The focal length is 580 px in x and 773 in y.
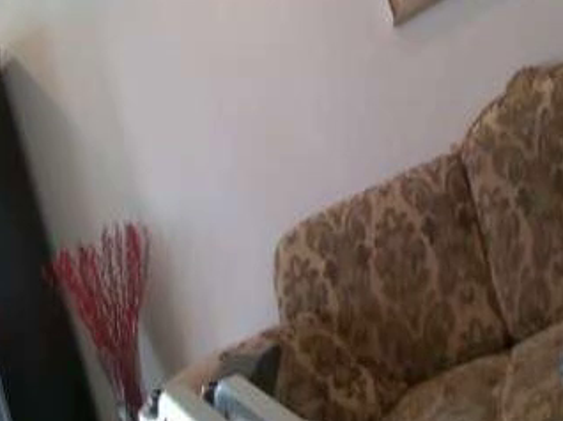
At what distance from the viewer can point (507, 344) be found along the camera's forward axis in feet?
5.42

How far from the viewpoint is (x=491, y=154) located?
1.75 meters

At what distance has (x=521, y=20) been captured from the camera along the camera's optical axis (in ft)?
6.30

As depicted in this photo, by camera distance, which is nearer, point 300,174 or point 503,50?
point 503,50

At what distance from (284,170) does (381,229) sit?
1.890ft

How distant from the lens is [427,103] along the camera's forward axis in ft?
6.81

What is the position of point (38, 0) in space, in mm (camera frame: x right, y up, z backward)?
(-1089, 722, -2817)

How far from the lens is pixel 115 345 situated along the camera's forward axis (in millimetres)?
2496

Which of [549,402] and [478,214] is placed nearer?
[549,402]

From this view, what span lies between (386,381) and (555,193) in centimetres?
66.5

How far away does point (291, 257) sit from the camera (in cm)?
202.7

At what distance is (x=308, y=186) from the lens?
7.511 ft

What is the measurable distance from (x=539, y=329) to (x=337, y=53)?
1.08m

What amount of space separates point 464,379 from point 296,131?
1056 mm

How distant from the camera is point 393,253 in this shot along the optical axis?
1.85 meters

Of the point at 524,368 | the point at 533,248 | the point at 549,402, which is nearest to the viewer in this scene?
the point at 549,402

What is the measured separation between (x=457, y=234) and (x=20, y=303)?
1.85m

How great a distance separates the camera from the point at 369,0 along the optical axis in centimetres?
214.6

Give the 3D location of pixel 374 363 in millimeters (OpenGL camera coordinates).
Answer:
(295, -360, -1804)

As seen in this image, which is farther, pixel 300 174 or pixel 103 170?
pixel 103 170

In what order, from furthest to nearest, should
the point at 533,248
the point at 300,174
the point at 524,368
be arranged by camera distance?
the point at 300,174, the point at 533,248, the point at 524,368

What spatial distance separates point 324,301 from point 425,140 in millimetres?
590

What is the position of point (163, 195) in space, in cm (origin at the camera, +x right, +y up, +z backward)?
(-48.6, 5.2, -258.0)
